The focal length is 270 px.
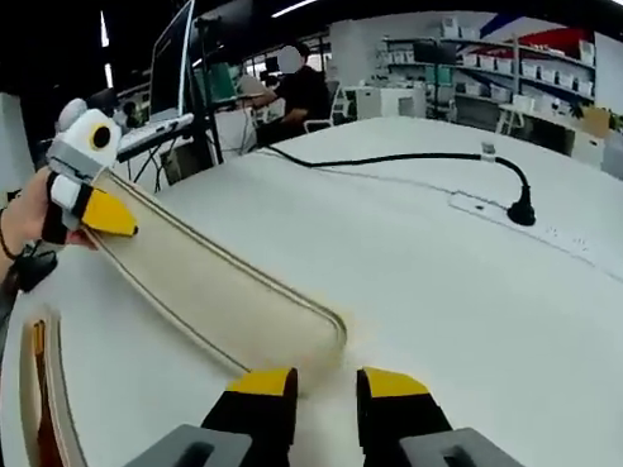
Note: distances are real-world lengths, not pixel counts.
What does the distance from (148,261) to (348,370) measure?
0.141m

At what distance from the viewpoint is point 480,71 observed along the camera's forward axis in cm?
327.6

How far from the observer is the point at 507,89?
10.008 ft

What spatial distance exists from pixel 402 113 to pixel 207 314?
3.570 m

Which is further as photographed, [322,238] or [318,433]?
[322,238]

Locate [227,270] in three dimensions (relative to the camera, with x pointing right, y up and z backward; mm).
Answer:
(-48, -20, -146)

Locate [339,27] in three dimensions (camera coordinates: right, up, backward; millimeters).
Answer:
(525, 4500, -4494)

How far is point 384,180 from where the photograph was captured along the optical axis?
0.355 meters

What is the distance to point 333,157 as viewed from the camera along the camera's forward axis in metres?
0.466

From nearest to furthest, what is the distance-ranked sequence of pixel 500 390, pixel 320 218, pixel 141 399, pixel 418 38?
pixel 500 390
pixel 141 399
pixel 320 218
pixel 418 38

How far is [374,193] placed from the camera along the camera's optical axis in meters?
0.324

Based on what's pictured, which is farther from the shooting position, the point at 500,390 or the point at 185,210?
the point at 185,210

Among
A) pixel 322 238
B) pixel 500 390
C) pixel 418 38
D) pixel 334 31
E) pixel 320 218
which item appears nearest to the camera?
pixel 500 390

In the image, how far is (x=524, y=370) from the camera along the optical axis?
10.6 centimetres

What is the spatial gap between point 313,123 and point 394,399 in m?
2.079

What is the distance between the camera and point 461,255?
204mm

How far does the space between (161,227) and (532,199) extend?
42.6cm

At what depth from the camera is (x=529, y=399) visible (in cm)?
8.9

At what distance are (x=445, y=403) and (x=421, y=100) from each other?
412.7 cm

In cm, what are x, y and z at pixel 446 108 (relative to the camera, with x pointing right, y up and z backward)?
(220.6, 214.4, -370.4)

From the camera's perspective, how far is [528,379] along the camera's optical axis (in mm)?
100

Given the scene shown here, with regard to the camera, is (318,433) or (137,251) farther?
(137,251)

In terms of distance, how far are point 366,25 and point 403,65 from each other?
1222mm
